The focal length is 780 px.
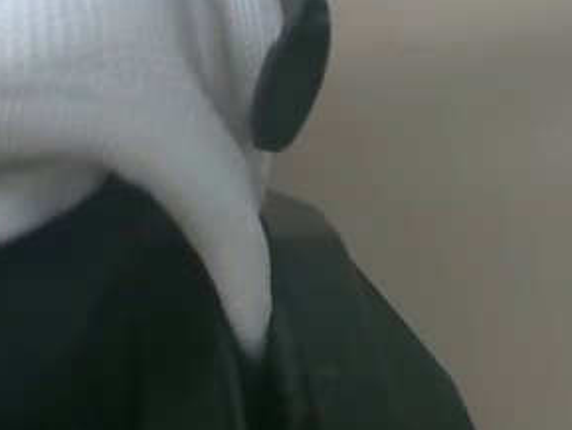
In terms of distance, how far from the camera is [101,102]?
66mm

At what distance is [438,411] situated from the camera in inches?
2.53

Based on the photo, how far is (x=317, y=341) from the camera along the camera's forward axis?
6.5 centimetres

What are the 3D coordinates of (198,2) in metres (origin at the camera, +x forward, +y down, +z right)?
(0.081, -0.022, -0.009)

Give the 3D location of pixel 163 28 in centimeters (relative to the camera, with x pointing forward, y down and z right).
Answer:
(7.2, -1.8, -1.2)

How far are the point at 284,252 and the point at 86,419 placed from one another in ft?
0.077

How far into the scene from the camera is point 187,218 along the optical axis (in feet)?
0.223

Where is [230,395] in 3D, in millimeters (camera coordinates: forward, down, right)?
(62, 14, -4)

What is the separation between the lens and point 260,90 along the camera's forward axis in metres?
0.076

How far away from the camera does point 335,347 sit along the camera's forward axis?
6.5 cm

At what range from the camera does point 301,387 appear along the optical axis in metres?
0.063

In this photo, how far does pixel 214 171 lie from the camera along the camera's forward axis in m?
0.069

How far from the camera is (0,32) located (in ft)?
0.215
